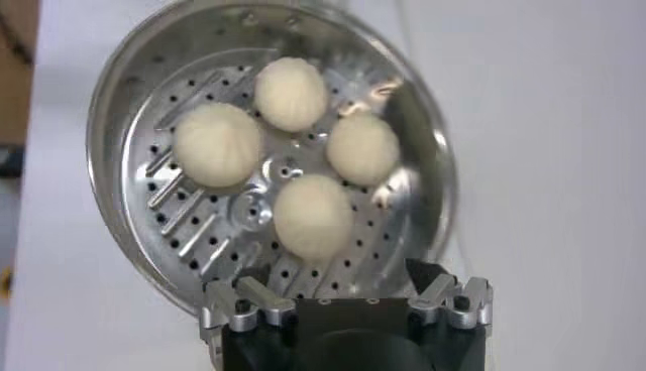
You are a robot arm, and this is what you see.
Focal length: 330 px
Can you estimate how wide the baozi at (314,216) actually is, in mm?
68
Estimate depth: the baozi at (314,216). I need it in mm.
267
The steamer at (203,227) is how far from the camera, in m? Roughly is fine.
0.28
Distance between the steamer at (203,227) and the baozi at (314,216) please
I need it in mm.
97
